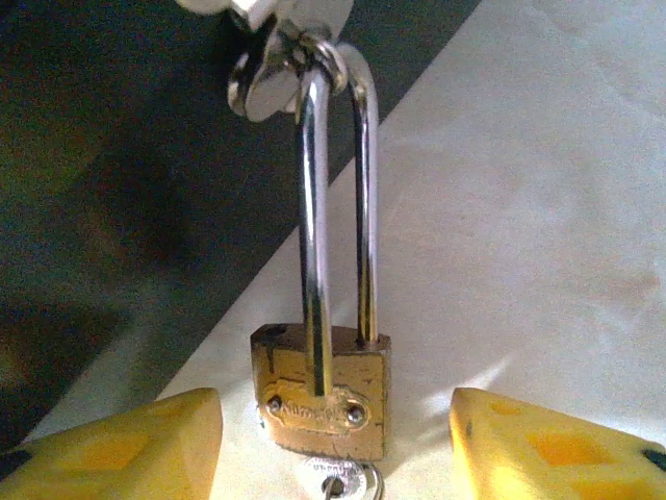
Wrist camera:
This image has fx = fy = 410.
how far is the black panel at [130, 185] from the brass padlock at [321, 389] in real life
Roughly 4.8 centimeters

